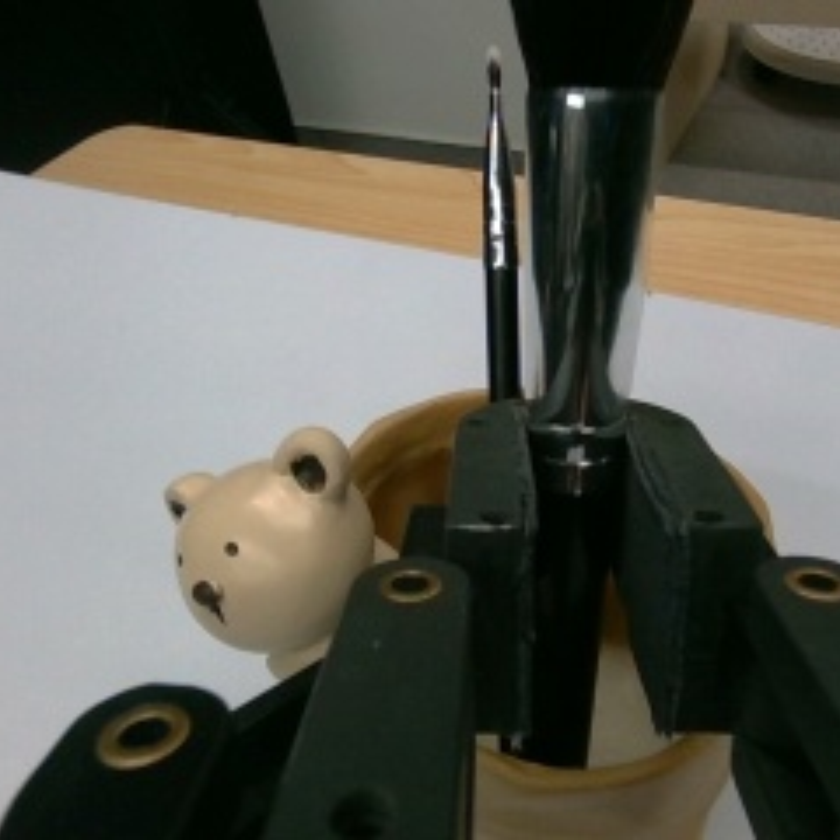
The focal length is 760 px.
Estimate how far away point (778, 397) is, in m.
0.236
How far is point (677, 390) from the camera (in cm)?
24.3
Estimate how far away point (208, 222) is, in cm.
35.3
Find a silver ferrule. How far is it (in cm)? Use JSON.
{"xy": [593, 124], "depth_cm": 7.8}
